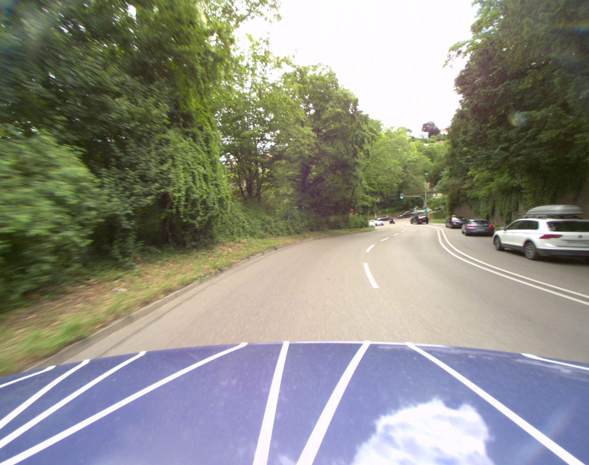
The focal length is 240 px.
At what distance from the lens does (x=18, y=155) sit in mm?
3448

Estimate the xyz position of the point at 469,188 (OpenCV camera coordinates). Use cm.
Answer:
(2699, -691, 3776)

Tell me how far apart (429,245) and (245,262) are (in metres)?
11.8

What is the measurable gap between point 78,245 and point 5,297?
1.02 metres

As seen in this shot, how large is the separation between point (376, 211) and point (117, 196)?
7898 centimetres

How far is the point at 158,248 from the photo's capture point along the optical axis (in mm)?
7658

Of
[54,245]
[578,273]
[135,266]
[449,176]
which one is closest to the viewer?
[54,245]

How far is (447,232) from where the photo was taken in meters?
24.3

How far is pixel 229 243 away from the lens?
10.5m

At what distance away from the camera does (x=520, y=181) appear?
18385mm

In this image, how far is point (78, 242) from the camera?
151 inches

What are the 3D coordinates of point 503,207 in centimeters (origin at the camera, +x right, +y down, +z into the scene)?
(2070, -254, 2443)

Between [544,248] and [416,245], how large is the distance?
20.5 feet

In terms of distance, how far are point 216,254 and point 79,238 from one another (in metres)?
4.85

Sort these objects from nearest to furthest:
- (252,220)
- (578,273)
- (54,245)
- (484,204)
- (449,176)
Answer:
1. (54,245)
2. (578,273)
3. (252,220)
4. (484,204)
5. (449,176)

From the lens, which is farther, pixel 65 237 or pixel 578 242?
pixel 578 242

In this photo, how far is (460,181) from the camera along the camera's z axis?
3826 cm

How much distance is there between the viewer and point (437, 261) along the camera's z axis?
30.7ft

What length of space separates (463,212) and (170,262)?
45.4m

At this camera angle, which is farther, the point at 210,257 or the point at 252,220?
the point at 252,220

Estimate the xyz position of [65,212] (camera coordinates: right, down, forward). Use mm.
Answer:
(-3603, -316, 3613)

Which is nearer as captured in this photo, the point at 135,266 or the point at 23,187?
the point at 23,187

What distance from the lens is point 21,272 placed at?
10.7ft
